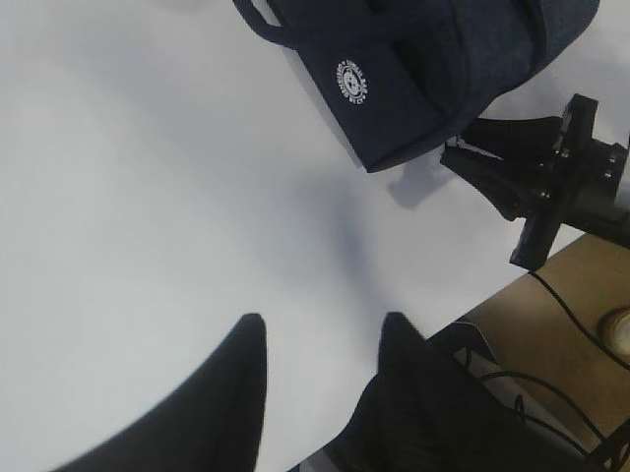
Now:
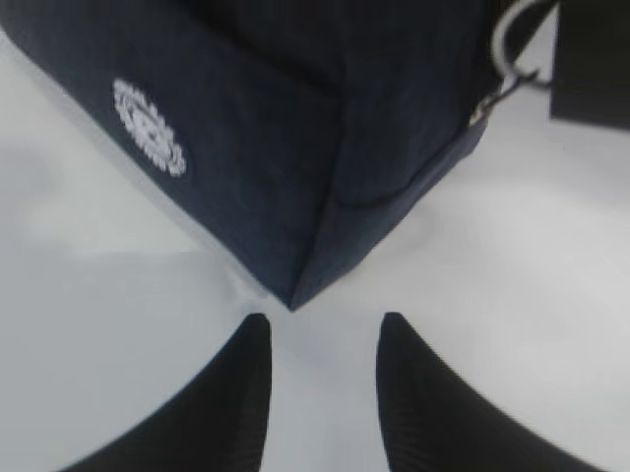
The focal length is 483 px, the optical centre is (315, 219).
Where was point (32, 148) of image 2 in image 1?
[243, 48]
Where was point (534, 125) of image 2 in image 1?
hidden
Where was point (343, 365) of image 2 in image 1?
[372, 212]
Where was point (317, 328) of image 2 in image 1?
[365, 192]
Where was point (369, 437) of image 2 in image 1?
[375, 245]
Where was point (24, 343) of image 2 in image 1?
[224, 153]
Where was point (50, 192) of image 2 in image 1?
[249, 77]
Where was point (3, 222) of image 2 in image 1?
[221, 85]
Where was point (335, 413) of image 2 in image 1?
[363, 231]
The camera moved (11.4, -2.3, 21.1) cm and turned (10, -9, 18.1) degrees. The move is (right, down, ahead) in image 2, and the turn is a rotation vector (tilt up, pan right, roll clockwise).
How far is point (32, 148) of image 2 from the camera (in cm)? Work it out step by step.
In image 1: (243, 48)
Lens distortion: small
With the camera's turn undone = (243, 48) rotated by (-10, 9, -18.1) degrees = (286, 156)
Parallax in x = 286 − 32 = 254 px
Pixels from centre = 286 − 315 = -29 px
Depth = (focal length × move right − pixels from centre × move ahead) / parallax = (483 × 11.4 − (-29) × 21.1) / 254 = (5506.2 − (-611.9)) / 254 = 6118.1 / 254 = 24.1 cm
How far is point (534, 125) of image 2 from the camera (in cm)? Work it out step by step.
In image 1: hidden, so can't triangulate
Estimated depth ≈ 24.5 cm
